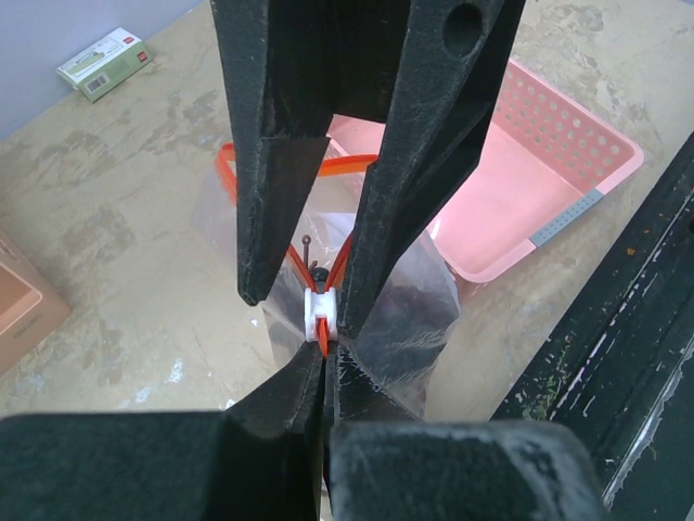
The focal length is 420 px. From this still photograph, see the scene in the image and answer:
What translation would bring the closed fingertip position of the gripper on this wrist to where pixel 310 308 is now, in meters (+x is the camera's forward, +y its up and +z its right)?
(-0.020, 0.011, -0.005)

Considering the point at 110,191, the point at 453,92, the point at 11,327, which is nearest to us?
the point at 453,92

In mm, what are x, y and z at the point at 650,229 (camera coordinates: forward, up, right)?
(427, 35, 305)

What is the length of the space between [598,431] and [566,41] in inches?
19.30

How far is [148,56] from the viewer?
61.5cm

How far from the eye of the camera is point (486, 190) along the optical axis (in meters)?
0.463

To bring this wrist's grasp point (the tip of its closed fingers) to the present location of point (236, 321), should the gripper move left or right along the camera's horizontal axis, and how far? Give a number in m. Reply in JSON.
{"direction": "left", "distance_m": 0.108}

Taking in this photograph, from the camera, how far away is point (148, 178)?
52.0cm

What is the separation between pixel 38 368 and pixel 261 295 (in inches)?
16.97

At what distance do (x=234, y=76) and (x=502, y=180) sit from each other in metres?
0.418

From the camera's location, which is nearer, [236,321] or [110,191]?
[236,321]

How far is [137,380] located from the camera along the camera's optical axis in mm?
407

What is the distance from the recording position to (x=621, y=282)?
0.405 m

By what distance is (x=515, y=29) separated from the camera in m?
0.101

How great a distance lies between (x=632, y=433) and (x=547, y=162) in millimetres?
281

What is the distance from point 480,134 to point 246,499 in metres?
0.123

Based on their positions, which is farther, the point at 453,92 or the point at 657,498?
the point at 657,498

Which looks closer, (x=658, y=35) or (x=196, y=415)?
(x=196, y=415)

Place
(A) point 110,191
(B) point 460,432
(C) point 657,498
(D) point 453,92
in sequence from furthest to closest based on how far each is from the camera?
(A) point 110,191 > (C) point 657,498 > (D) point 453,92 > (B) point 460,432

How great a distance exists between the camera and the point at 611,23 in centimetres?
56.4

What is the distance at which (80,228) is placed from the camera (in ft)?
1.627

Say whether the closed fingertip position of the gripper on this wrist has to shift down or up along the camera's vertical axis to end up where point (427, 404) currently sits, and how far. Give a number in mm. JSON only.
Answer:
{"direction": "down", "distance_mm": 99}

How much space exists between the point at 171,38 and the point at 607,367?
0.722m

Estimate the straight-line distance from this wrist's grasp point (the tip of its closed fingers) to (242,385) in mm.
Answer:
280

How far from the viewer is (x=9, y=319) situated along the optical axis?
44.4 centimetres

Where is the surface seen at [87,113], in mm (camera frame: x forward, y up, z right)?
(585, 211, -372)

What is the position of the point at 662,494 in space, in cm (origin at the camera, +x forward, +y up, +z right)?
(31.9, -17.6, 23.7)
